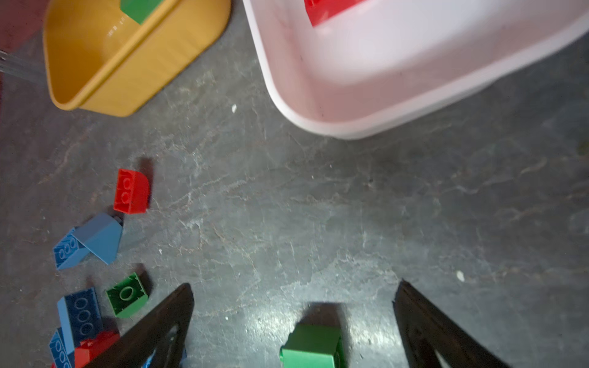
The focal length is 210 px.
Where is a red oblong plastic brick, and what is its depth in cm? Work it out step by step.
Position in the image: (132, 194)
Edge pixels: (129, 213), (135, 171)
Size in pixels = sqrt((135 - 129)^2 + (213 - 171)^2) = 42 px
Physical size: about 4.7 cm
Distance from the camera = focal length * physical size / size in pixels = 210 * 4.7 / 42 = 23.5 cm
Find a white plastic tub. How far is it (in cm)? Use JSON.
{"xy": [360, 73], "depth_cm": 16.7}
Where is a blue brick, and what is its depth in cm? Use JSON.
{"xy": [78, 311], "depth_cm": 27.5}
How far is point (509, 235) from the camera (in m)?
0.13
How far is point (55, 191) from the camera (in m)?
0.36
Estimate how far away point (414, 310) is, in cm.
7.8
